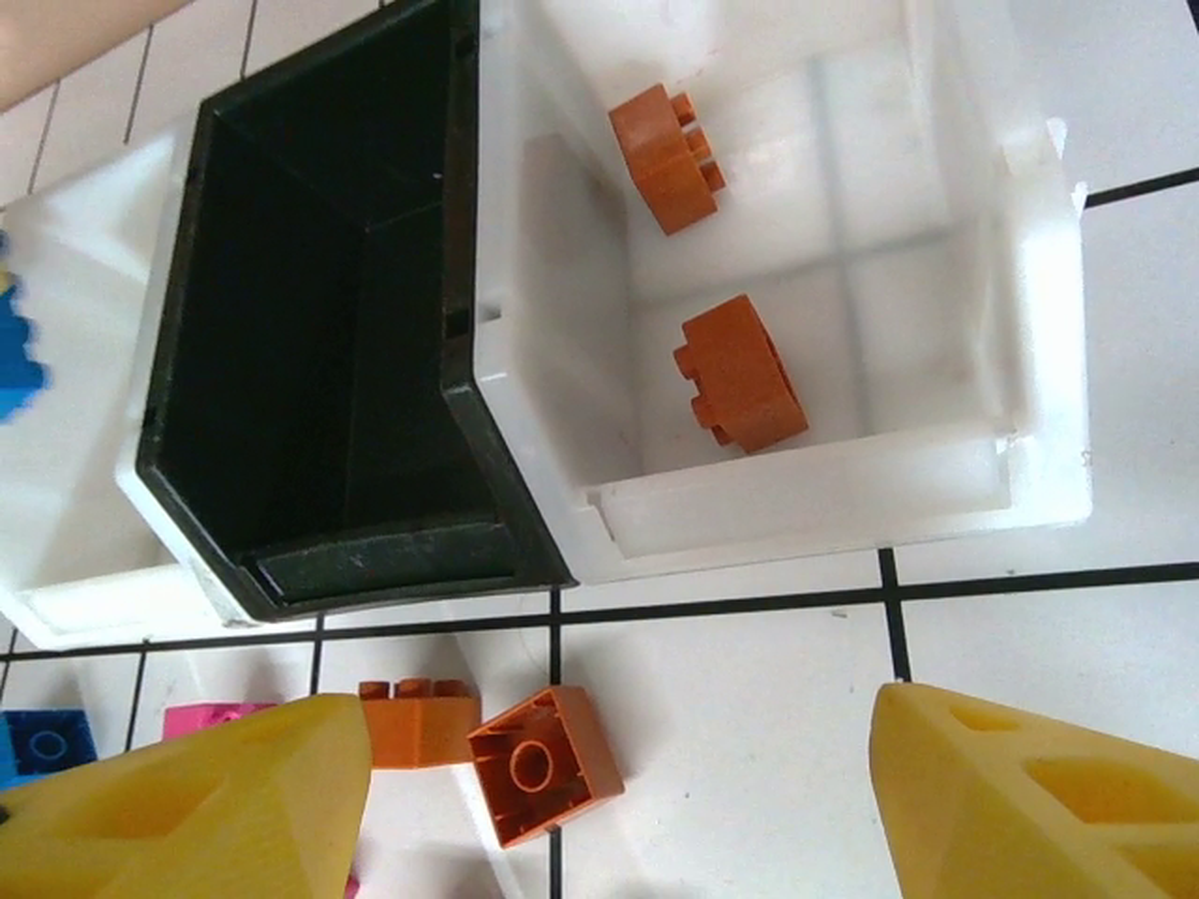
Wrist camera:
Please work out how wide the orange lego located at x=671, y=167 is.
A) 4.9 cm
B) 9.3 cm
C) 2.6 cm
C

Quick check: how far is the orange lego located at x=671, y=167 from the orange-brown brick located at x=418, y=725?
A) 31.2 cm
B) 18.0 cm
B

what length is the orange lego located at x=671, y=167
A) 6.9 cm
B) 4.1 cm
B

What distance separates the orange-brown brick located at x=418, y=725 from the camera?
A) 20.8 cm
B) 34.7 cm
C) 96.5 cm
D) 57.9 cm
A

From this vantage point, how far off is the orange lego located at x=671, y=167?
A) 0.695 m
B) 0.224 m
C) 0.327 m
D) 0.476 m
B

